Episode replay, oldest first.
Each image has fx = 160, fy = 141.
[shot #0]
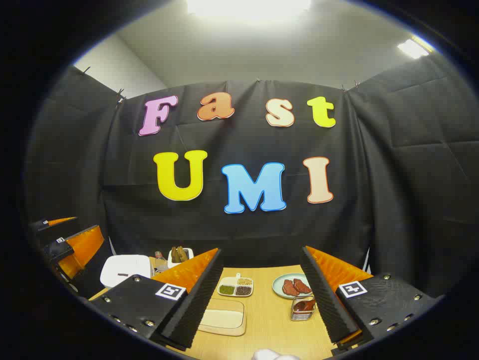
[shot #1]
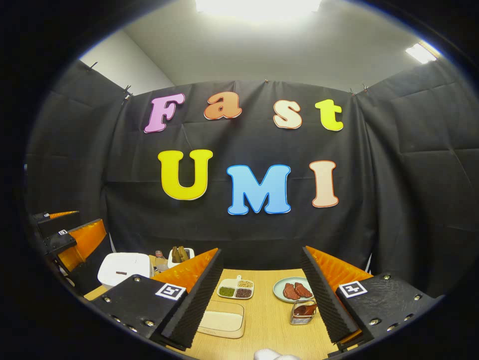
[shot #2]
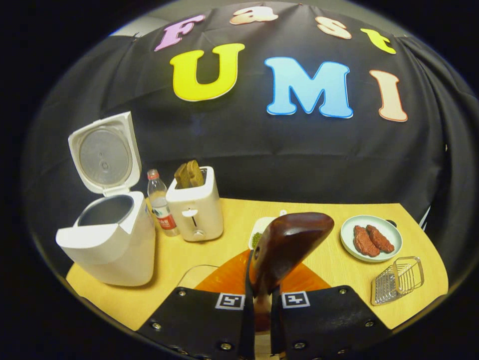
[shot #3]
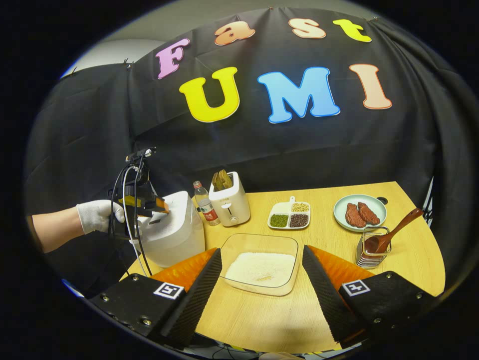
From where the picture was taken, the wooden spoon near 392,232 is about 8.4 in away.
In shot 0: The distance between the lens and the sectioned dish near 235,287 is 22.2 in.
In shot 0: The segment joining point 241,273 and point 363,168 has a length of 39.7 in.
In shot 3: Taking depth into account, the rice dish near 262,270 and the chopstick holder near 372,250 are 11.6 in apart.
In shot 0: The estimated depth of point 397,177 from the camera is 22.2 in.
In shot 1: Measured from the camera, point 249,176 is 34.4 in away.
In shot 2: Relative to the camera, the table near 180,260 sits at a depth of 13.0 in.
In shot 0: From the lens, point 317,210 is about 33.4 in away.
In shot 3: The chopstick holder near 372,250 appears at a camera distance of 9.5 in.
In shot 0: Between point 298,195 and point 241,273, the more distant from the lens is point 298,195.
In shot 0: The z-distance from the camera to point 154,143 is 35.1 in.
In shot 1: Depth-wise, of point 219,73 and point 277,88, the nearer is point 277,88.
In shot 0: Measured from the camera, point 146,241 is 32.6 in away.
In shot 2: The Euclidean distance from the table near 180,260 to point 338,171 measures 25.7 in.
